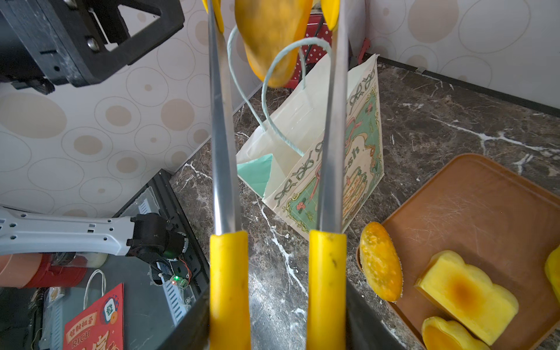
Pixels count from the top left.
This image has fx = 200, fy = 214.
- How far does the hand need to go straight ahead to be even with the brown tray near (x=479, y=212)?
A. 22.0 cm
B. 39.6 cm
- A.
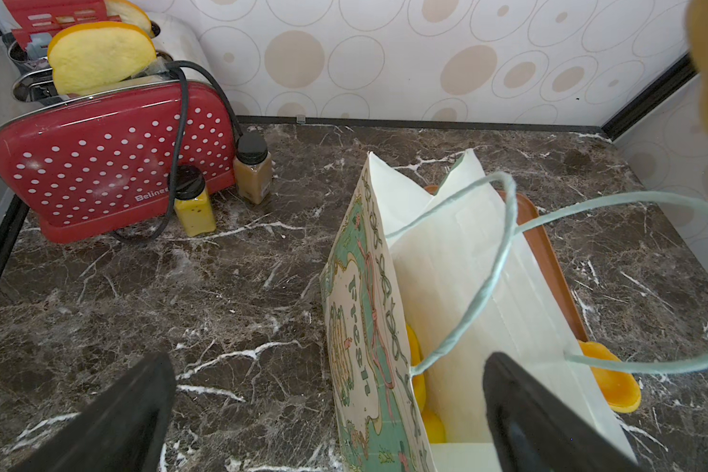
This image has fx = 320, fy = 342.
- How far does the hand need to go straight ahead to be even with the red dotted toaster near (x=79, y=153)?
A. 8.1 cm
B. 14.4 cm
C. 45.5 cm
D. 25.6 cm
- D.
